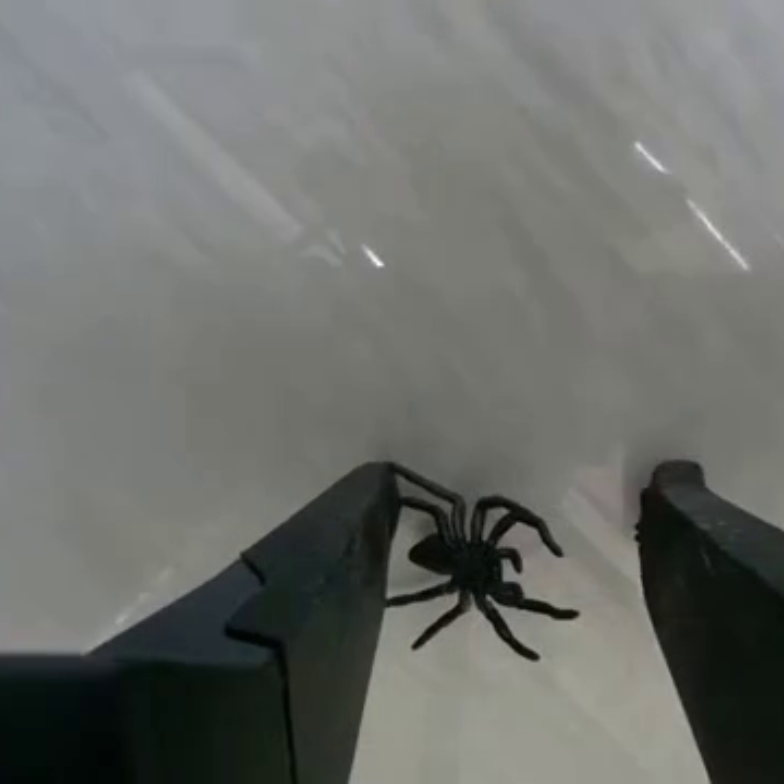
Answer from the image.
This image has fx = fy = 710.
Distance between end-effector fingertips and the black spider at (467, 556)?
0.012 m.

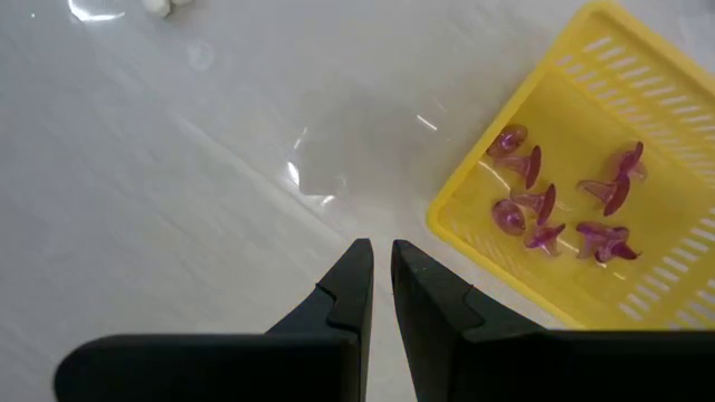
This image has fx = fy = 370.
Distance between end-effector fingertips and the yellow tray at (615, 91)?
0.154 m.

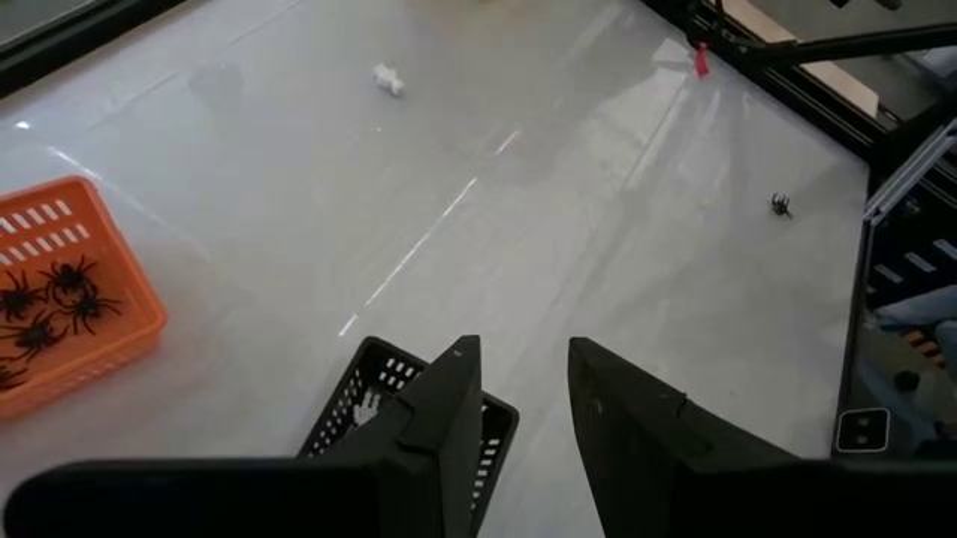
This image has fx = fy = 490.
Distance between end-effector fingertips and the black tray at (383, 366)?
0.232 m.

